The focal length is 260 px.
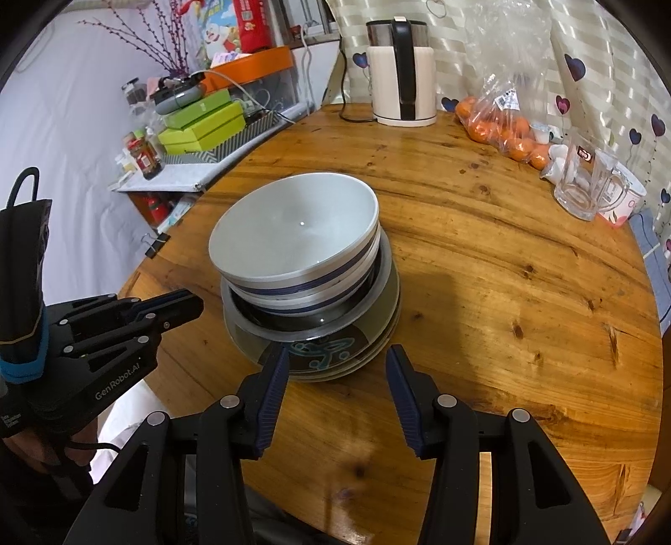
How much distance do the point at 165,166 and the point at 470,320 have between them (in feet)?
2.837

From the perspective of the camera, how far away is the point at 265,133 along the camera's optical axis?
1.863 ft

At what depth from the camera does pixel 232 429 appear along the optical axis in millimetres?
67

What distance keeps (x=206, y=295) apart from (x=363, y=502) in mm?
256

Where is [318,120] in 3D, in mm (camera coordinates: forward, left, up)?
(527, 39, 392)

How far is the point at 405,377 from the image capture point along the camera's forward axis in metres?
0.092

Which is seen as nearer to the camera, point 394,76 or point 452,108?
point 394,76

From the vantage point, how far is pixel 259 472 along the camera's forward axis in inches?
6.11

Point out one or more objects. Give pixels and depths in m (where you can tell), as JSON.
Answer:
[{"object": "round wooden table", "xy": [503, 294], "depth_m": 0.205}, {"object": "white electric kettle", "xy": [403, 76], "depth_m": 0.313}, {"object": "metal bowl", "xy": [252, 325], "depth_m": 0.160}, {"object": "glass mug", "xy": [587, 189]}]

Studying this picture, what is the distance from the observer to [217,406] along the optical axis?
7.2cm

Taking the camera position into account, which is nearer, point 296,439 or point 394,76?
point 296,439

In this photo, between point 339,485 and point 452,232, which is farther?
point 452,232

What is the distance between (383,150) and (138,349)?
1.384 ft

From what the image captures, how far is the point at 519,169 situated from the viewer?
314 mm

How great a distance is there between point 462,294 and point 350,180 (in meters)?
0.139

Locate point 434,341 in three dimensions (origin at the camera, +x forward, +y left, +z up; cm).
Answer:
(19.5, -8.0, -4.6)

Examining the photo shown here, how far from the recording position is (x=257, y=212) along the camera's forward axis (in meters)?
0.189

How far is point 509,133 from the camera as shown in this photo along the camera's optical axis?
320mm
